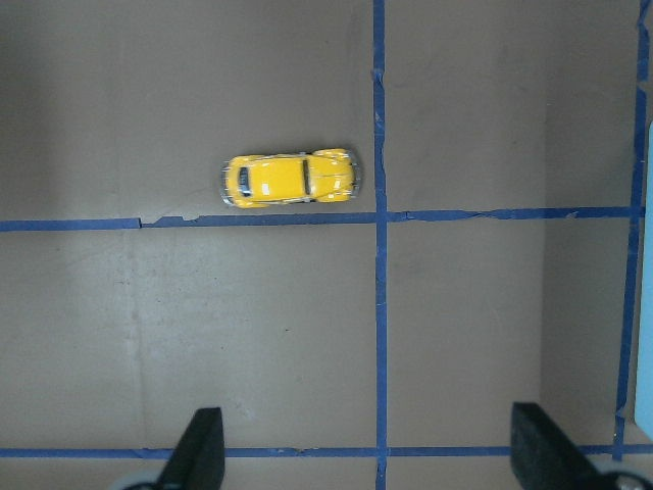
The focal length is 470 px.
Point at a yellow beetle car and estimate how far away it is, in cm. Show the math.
Position in the image: (322, 176)
Edges: (222, 184), (359, 173)
Size in pixels = √((359 - 222)² + (184 - 173)²) = 137 px
True size ≈ 12.9 cm
Depth = focal length × true size / size in pixels = 470 × 12.9 / 137 = 44.3 cm
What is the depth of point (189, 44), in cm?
43.5
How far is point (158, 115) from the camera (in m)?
0.445
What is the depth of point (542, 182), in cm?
44.3
